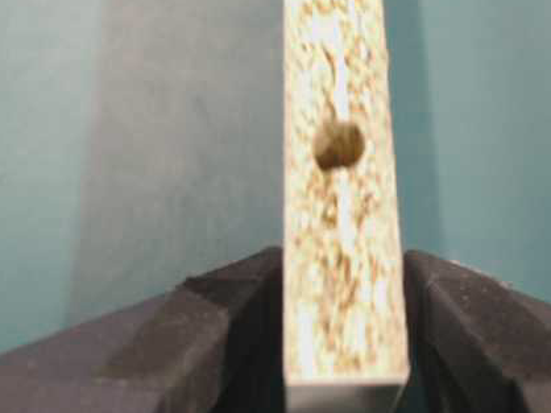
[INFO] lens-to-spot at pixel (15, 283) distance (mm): 170
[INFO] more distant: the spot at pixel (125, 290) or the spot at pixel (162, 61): spot at pixel (162, 61)
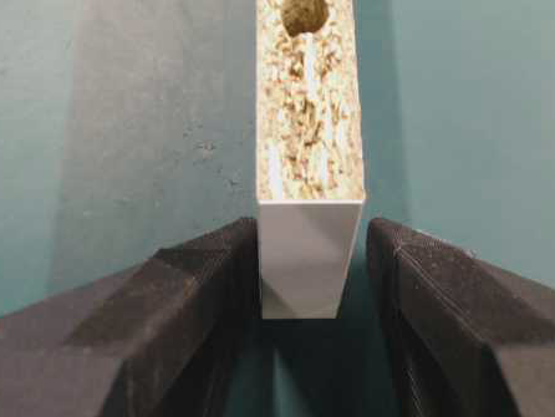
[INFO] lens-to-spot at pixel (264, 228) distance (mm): 135
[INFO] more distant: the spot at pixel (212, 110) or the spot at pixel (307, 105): spot at pixel (212, 110)
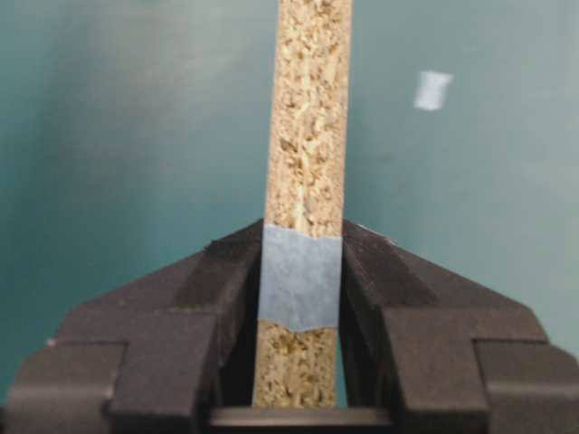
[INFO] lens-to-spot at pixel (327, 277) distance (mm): 114
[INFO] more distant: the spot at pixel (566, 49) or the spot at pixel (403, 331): spot at pixel (566, 49)
